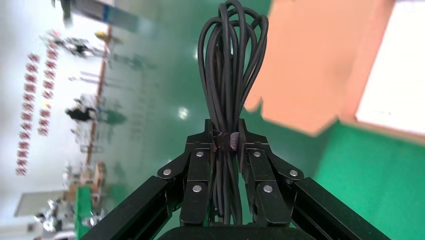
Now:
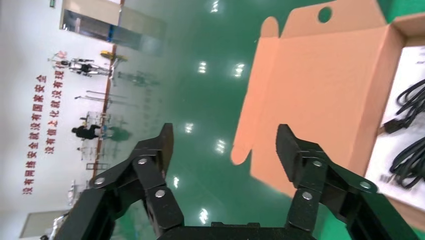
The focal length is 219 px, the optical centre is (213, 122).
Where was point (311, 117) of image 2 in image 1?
[318, 61]
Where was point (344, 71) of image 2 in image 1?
[347, 19]
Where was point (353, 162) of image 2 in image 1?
[351, 92]
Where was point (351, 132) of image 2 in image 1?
[351, 67]
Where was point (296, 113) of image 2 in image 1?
[305, 59]
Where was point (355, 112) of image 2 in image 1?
[355, 51]
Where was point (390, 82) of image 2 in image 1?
[385, 27]
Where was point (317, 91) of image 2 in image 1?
[324, 38]
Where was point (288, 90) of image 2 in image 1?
[299, 40]
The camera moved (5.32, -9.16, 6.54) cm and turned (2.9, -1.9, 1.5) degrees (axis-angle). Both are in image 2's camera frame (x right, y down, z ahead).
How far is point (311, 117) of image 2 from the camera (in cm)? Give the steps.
Same point in image 1: (318, 61)
Lens distortion: small
With the camera's turn undone = (318, 61) rotated by (-2.9, 1.9, -1.5) degrees = (324, 69)
Parallax in y = 69 − 117 = -48 px
Pixels from centre = 69 − 122 = -53 px
Depth = (focal length × move down − pixels from centre × move ahead) / parallax = (219 × (-9.16) − (-53) × 6.54) / (-48) = (-2006.04 − (-346.62)) / (-48) = -1659.42 / (-48) = 34.6 cm
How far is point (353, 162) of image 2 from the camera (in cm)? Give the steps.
Same point in image 1: (351, 92)
Lens distortion: small
With the camera's turn undone = (351, 92) rotated by (-2.9, 1.9, -1.5) degrees = (360, 99)
Parallax in y = 99 − 162 = -63 px
Pixels from centre = 99 − 122 = -23 px
Depth = (focal length × move down − pixels from centre × move ahead) / parallax = (219 × (-9.16) − (-23) × 6.54) / (-63) = (-2006.04 − (-150.42)) / (-63) = -1855.62 / (-63) = 29.5 cm
